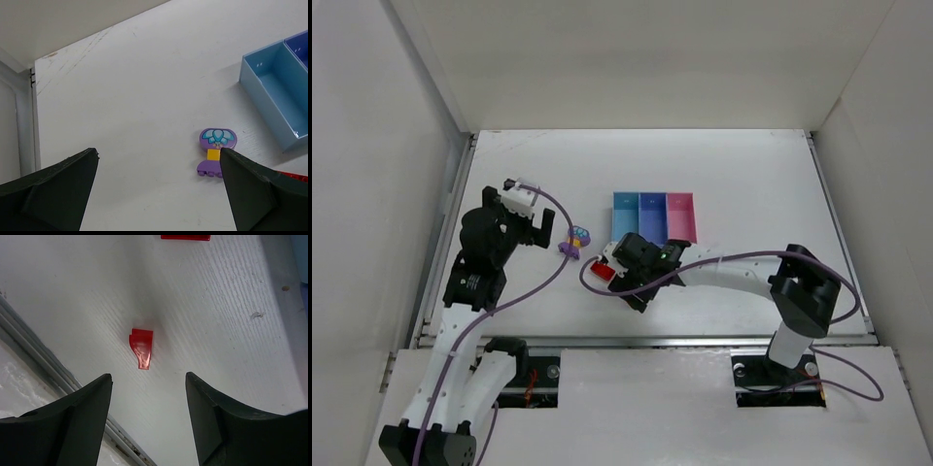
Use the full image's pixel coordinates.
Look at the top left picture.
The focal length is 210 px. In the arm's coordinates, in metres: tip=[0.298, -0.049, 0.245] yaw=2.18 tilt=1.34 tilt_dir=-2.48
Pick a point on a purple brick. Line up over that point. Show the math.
Purple brick: at (208, 168)
Going straight down, the gripper lands at: (191, 195)
Offset right in the image ≈ 0.033 m
Offset up in the image ≈ 0.037 m
Image right, in the arm's axes = (cos(yaw), sin(yaw)) = (cos(2.18), sin(2.18)) = (-0.572, 0.820)
Image up, in the arm's axes = (-sin(yaw), cos(yaw)) = (-0.820, -0.572)
Move = offset right × image right + offset up × image up = 0.033 × (-0.572, 0.820) + 0.037 × (-0.820, -0.572) = (-0.049, 0.006) m
Goal = tip + move = (0.298, -0.049) + (-0.049, 0.006) = (0.249, -0.043) m
Distance to move = √((-0.049)² + 0.006²) = 0.049 m
Already lined up (within 0.02 m)? 0.049 ≥ 0.02, so no
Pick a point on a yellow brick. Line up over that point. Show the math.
Yellow brick: at (214, 154)
Going straight down, the gripper lands at: (191, 195)
Offset right in the image ≈ 0.045 m
Offset up in the image ≈ 0.060 m
Image right, in the arm's axes = (cos(yaw), sin(yaw)) = (cos(2.18), sin(2.18)) = (-0.572, 0.820)
Image up, in the arm's axes = (-sin(yaw), cos(yaw)) = (-0.820, -0.572)
Move = offset right × image right + offset up × image up = 0.045 × (-0.572, 0.820) + 0.060 × (-0.820, -0.572) = (-0.075, 0.003) m
Goal = tip + move = (0.298, -0.049) + (-0.075, 0.003) = (0.223, -0.046) m
Distance to move = √((-0.075)² + 0.003²) = 0.075 m
Already lined up (within 0.02 m)? 0.075 ≥ 0.02, so no
